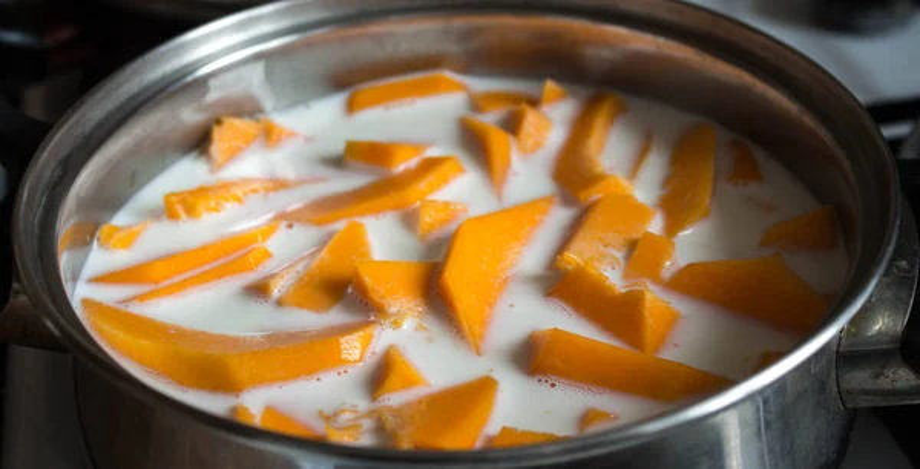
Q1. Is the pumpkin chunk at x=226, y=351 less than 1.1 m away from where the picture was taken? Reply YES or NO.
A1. YES

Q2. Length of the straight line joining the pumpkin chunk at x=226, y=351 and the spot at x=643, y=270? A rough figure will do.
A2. 0.13 m

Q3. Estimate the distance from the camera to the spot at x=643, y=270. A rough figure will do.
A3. 0.49 m

